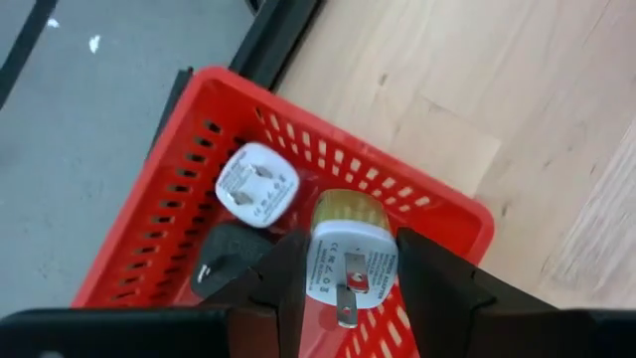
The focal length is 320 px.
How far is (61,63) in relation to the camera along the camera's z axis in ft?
3.563

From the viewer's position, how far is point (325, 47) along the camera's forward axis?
0.525 feet

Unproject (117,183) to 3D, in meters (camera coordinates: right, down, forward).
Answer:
(-0.675, 0.005, 1.062)

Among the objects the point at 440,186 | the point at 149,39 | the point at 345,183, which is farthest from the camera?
the point at 149,39

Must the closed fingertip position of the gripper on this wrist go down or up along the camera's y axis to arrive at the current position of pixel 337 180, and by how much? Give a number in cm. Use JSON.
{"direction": "up", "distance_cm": 2.0}

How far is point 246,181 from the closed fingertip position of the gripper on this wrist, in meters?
0.045

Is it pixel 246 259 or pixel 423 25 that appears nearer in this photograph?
pixel 246 259

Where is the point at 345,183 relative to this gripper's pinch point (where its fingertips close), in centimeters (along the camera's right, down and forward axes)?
(0.1, -1.8, 3.0)

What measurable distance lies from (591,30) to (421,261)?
5.98 inches

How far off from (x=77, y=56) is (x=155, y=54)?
0.281 metres

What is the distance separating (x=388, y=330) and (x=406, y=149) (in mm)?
81

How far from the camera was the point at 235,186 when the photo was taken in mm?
124

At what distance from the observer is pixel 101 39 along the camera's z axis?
107.5 cm

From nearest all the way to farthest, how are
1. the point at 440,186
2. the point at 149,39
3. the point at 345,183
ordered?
the point at 440,186, the point at 345,183, the point at 149,39

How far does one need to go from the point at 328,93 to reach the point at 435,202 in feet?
0.265

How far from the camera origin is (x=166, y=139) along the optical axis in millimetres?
107

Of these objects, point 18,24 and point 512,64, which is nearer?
point 512,64

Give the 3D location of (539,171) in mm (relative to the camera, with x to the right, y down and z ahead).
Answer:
(103, -5, 150)

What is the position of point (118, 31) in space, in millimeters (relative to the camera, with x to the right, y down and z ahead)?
(-679, -507, 1070)

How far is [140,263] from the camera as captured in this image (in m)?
0.126

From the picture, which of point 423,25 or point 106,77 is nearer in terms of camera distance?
point 423,25

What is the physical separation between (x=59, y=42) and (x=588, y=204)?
1.468 metres

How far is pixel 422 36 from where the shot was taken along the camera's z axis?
0.512 feet

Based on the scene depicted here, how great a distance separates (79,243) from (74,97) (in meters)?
0.491

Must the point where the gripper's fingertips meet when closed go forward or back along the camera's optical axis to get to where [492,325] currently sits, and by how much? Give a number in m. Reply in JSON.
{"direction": "back", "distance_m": 0.055}

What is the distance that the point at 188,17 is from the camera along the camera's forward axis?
3.448 feet

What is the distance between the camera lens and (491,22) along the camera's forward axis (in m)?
0.153
